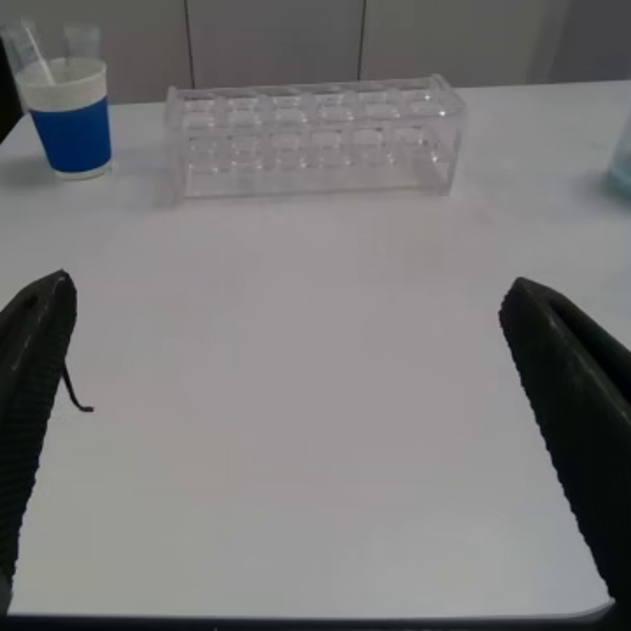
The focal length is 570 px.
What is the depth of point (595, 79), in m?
1.227
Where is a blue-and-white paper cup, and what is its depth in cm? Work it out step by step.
Position in the image: (67, 104)
Edges: (60, 61), (67, 178)
Size in pixels = sqrt((67 - 60)**2 + (178 - 61)**2) = 117 px
Real size ~ 10.4 cm
Distance = focal length * real size / size in pixels = 570 * 10.4 / 117 = 50.7 cm
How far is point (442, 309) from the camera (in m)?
0.369
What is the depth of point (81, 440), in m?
0.306
